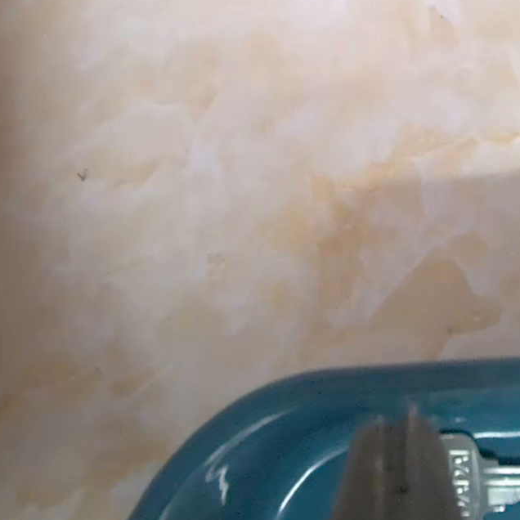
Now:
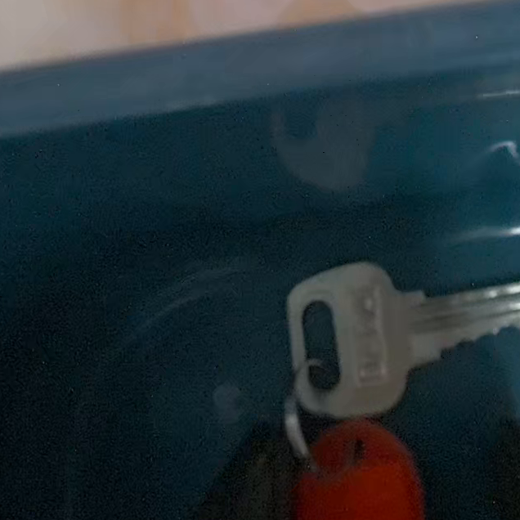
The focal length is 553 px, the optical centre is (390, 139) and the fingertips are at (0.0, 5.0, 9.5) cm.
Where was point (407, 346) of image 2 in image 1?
[485, 498]
